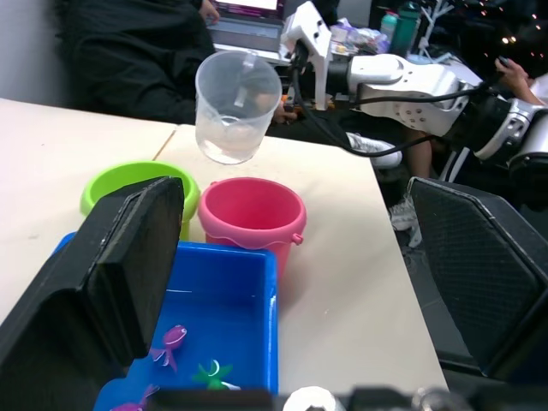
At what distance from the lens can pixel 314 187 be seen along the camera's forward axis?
1.869 ft

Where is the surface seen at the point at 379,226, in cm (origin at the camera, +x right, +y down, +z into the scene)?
(15.7, 3.2, 50.3)

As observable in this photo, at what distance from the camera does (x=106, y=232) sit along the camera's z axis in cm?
6.2

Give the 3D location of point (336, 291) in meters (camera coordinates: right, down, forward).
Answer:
(0.070, 0.099, 0.385)

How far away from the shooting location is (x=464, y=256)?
73 millimetres

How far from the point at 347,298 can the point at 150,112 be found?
65.1cm

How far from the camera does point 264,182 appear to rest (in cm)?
37.4

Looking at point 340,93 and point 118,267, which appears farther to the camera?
point 340,93

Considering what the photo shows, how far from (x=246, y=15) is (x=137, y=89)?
1.697 ft

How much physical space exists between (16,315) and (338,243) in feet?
1.395

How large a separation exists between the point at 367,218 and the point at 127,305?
0.486 m

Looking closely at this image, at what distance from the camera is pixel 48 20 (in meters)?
0.787

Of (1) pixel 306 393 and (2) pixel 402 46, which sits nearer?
(1) pixel 306 393

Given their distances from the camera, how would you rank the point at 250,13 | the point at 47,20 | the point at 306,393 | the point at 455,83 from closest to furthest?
the point at 306,393
the point at 455,83
the point at 47,20
the point at 250,13

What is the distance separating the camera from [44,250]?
0.361 meters

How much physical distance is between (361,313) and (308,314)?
2.39 inches

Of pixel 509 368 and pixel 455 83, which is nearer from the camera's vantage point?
pixel 509 368

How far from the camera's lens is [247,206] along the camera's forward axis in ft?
1.266

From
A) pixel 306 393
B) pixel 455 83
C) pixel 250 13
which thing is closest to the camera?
pixel 306 393

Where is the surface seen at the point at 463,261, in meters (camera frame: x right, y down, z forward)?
(0.042, 0.012, 0.073)

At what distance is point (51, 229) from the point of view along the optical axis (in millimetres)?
391

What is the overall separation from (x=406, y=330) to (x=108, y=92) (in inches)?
32.01

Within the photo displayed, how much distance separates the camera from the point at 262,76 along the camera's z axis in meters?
0.357
